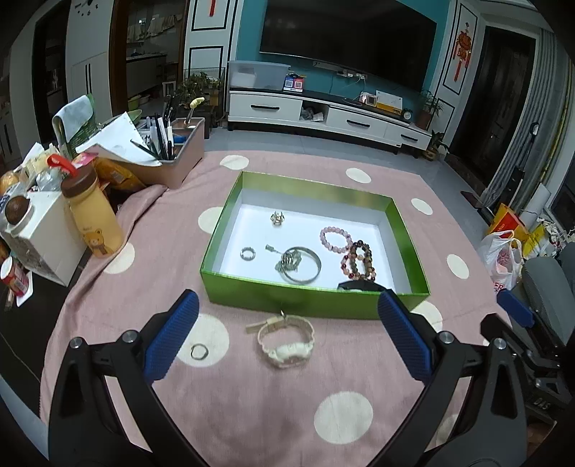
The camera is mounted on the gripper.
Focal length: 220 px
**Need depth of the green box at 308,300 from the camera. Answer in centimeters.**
Roughly 23.4 cm.

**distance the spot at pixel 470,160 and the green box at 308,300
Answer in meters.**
It's about 3.234 m.

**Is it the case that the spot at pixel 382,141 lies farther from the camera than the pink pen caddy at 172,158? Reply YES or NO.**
YES.

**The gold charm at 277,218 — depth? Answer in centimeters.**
It's about 38.0 cm away.

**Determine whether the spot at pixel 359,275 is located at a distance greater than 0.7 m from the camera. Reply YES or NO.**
NO.

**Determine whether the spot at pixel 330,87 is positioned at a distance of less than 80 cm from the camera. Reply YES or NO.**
NO.

